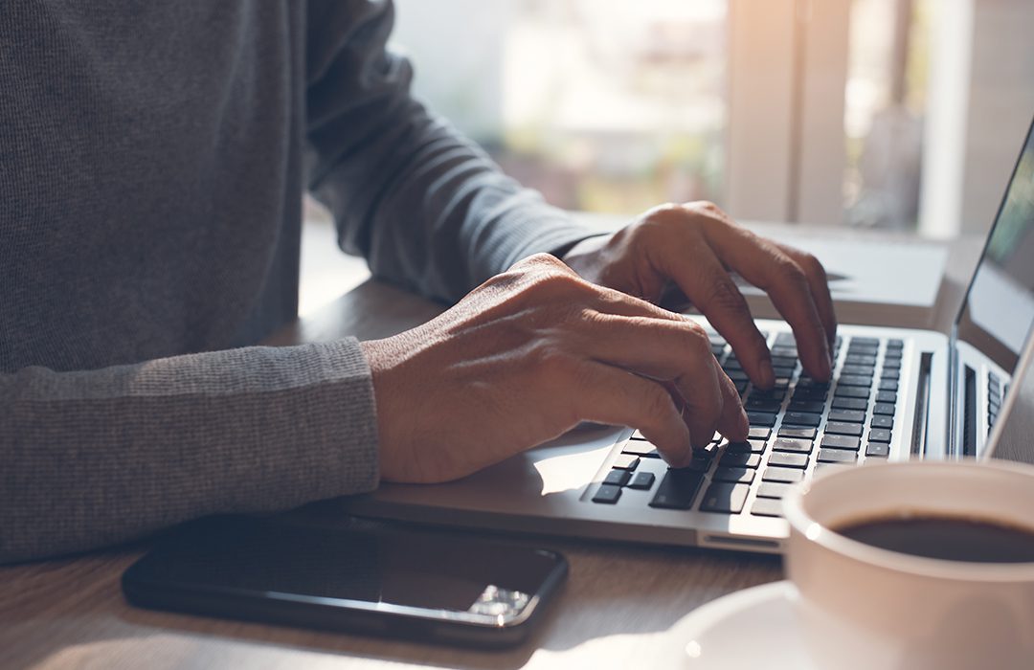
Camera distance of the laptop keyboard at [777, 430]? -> Around 68.6 cm.
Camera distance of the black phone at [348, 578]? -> Around 57.9 cm.
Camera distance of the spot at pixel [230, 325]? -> Around 94.5 cm.
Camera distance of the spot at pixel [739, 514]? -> Around 60.4 cm.
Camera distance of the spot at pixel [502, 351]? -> Around 66.4 cm.
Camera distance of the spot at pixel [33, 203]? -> Around 78.1 cm.
